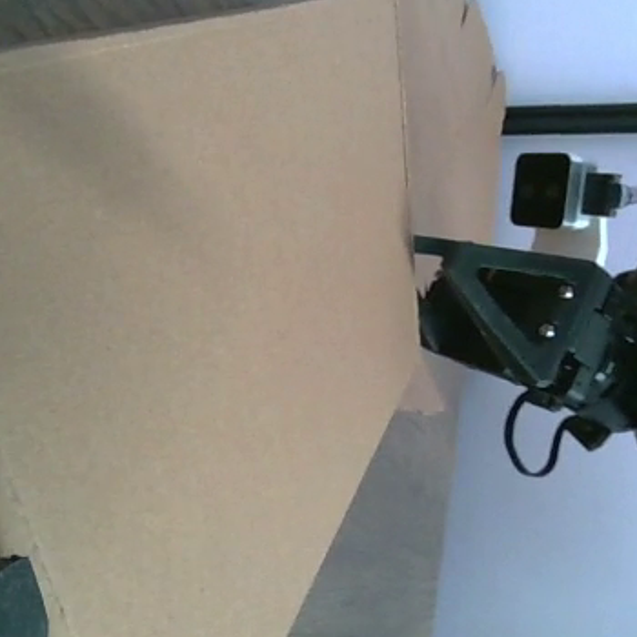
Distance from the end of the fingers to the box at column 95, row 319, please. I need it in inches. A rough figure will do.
3in
